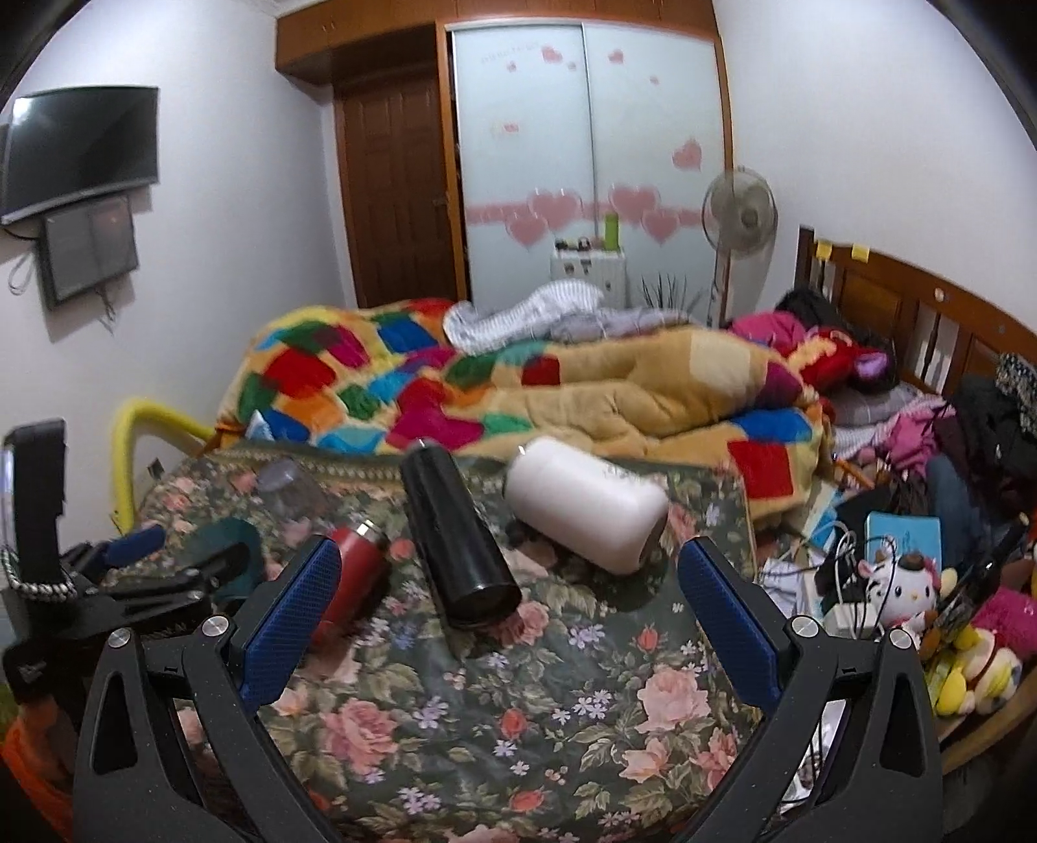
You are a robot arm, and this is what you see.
In the photo, is the red cup near column 354, row 574 further right or further left than the white cup near column 587, row 503?
left
Does the white cup near column 587, row 503 measure more than 5.4cm in width? Answer yes or no.
yes
The white cup near column 587, row 503 needs to end up where the black tumbler near column 457, row 529 is; how far left/right, up/down and forward/back should it go by the camera's axes? (Unit: cm) Round it.
10cm to the left, then 2cm down, then 0cm forward
